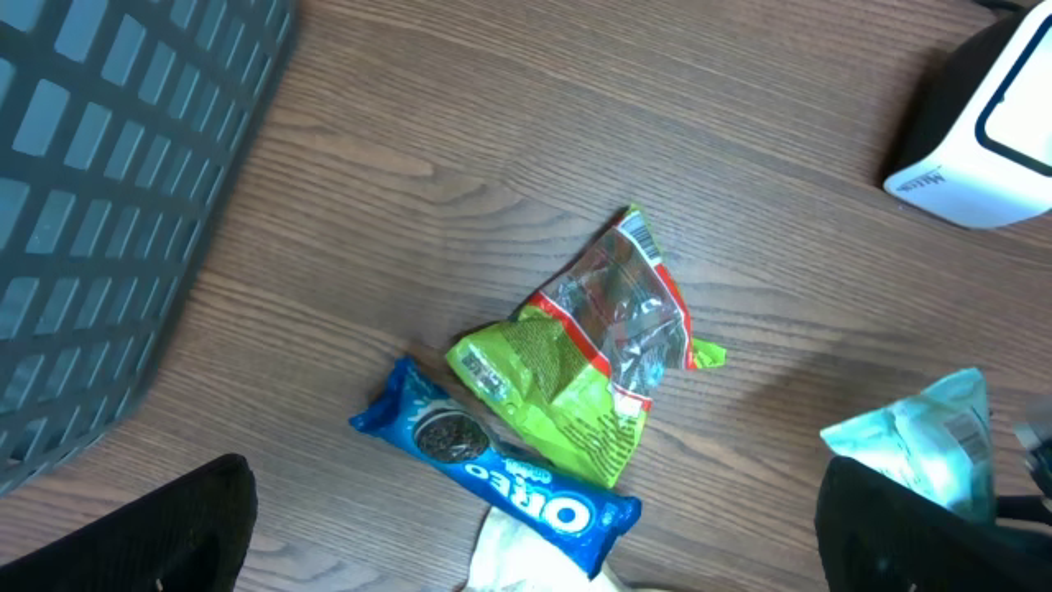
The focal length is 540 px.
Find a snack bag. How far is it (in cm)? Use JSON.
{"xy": [564, 367], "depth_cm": 34.6}
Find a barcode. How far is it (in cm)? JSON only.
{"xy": [633, 227], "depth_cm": 35.7}
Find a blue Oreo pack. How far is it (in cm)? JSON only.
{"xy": [579, 515], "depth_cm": 34.2}
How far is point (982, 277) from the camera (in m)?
0.399
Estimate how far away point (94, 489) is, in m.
0.363
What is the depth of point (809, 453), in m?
0.391
